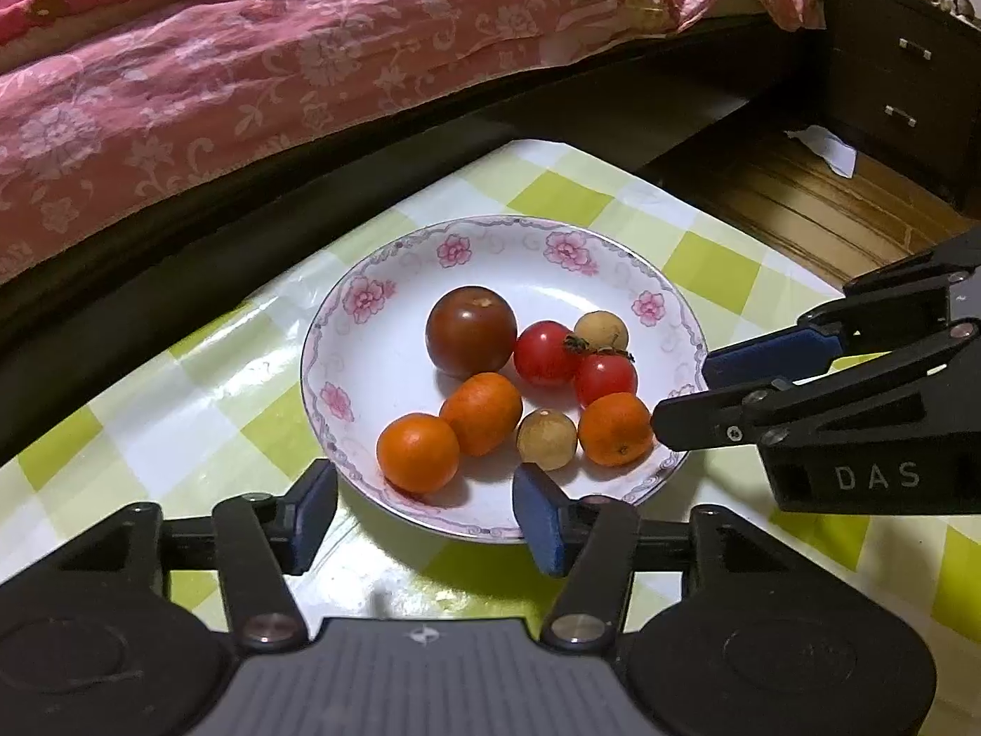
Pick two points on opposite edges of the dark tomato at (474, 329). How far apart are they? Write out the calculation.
Physical span ≈ 4.1 cm
Endpoints: (426, 342), (515, 320)
Apparent span = √((515 − 426)² + (342 − 320)²) = 92 px
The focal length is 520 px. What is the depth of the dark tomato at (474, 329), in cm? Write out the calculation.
Depth = focal length × physical span / apparent span = 520 × 4.1 / 92 = 23.2 cm
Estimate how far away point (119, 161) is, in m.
0.225
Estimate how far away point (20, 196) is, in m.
0.200
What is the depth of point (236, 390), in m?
0.257
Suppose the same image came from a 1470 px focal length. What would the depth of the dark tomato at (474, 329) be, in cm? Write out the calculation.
Depth = focal length × physical span / apparent span = 1470 × 4.1 / 92 = 65.5 cm
